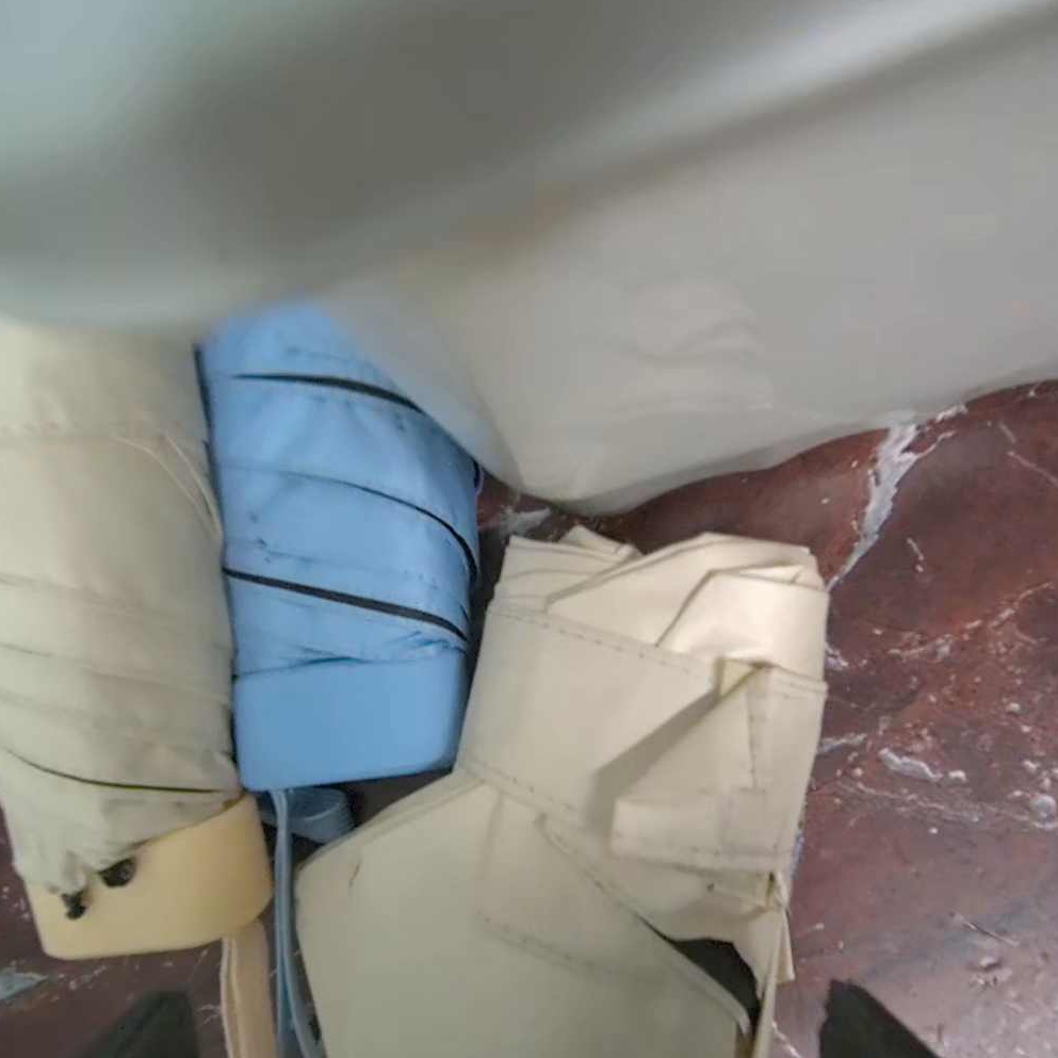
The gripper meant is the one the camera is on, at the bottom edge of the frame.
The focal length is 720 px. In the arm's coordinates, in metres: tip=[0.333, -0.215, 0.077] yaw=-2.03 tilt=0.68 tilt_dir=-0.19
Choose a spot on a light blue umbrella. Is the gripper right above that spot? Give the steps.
Light blue umbrella: pixel (341, 574)
Where the gripper would land: (528, 970)
Offset right in the image: about -0.041 m
Offset up in the image: about 0.067 m
Image right, in the arm's axes = (cos(yaw), sin(yaw)) = (cos(-2.03), sin(-2.03)) = (-0.443, -0.896)
Image up, in the arm's axes = (-sin(yaw), cos(yaw)) = (0.896, -0.443)
Move = offset right * image right + offset up * image up = -0.041 * (-0.443, -0.896) + 0.067 * (0.896, -0.443) = (0.078, 0.007) m
New position = tip + move = (0.333, -0.215) + (0.078, 0.007) = (0.411, -0.208) m
Length of the move = sqrt(0.078^2 + 0.007^2) = 0.078 m
Lined up (within 0.02 m)? 0.078 >= 0.02, so no
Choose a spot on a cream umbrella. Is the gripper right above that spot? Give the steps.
Cream umbrella: pixel (539, 918)
Where the gripper would land: (528, 970)
Offset right in the image: about 0.002 m
Offset up in the image: about 0.008 m
Image right, in the arm's axes = (cos(yaw), sin(yaw)) = (cos(-2.03), sin(-2.03)) = (-0.443, -0.896)
Image up, in the arm's axes = (-sin(yaw), cos(yaw)) = (0.896, -0.443)
Move = offset right * image right + offset up * image up = 0.002 * (-0.443, -0.896) + 0.008 * (0.896, -0.443) = (0.006, -0.005) m
New position = tip + move = (0.333, -0.215) + (0.006, -0.005) = (0.339, -0.220) m
Length of the move = sqrt(0.006^2 + (-0.005)^2) = 0.008 m
Lined up (within 0.02 m)? 0.008 < 0.02, so yes
